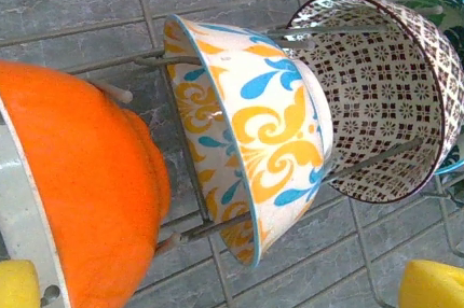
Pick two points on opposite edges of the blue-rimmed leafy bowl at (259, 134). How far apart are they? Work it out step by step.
Real span ≈ 8.6 cm
Edge pixels: (229, 26), (287, 227)
Span in the image = √((287 − 229)² + (227 − 26)²) = 209 px
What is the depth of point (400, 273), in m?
0.358
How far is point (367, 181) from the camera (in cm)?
24.3
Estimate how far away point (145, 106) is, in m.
0.269
